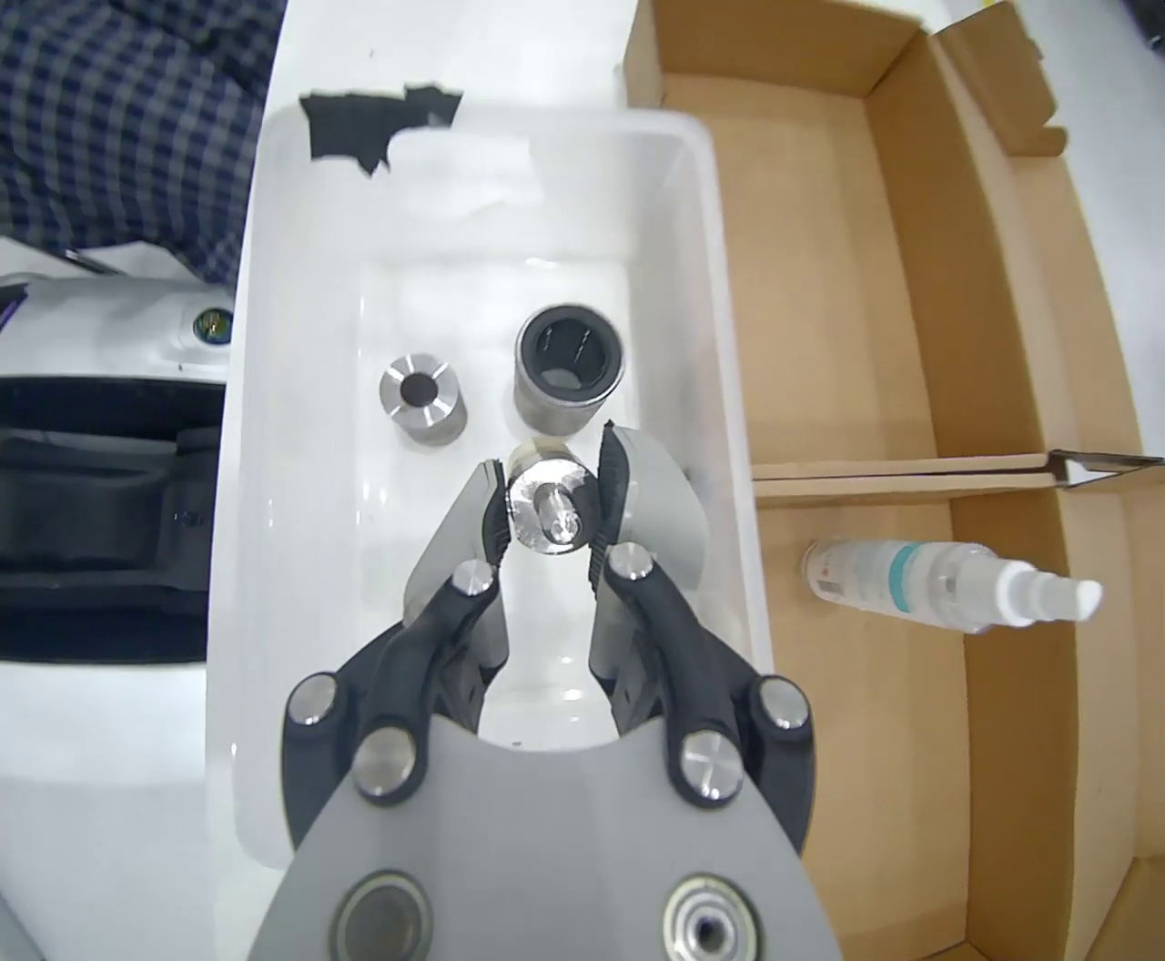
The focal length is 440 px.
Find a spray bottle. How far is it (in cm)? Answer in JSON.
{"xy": [919, 582], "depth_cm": 18.5}
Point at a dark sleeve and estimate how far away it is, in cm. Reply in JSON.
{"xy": [571, 368], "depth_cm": 23.3}
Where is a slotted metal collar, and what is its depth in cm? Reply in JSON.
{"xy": [420, 395], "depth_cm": 21.0}
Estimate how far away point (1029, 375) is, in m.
0.230
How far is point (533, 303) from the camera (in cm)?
27.2
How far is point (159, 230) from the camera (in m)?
0.401
